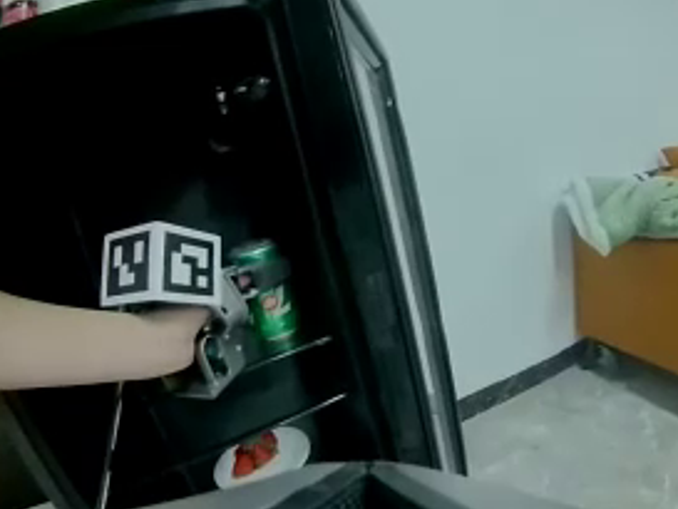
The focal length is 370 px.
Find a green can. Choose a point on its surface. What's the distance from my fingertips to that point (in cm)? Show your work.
Where the fingertips would meet: at (357, 462), depth ~ 10.7 cm
Green can: at (262, 276), depth ~ 40.2 cm
Ahead = object depth - fingertip depth = 40.2 - 10.7 = 29.5 cm
Right of the fingertips ~ -12.3 cm
Down from the fingertips ~ -6.3 cm
Distance = sqrt(ahead**2 + right**2 + down**2) = sqrt(29.5**2 + (-12.3)**2 + (-6.3)**2) = 32.6 cm
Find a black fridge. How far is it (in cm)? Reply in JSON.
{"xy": [234, 108], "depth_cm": 34.5}
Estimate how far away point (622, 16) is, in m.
1.09
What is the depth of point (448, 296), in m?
1.05
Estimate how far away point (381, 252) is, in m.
0.33
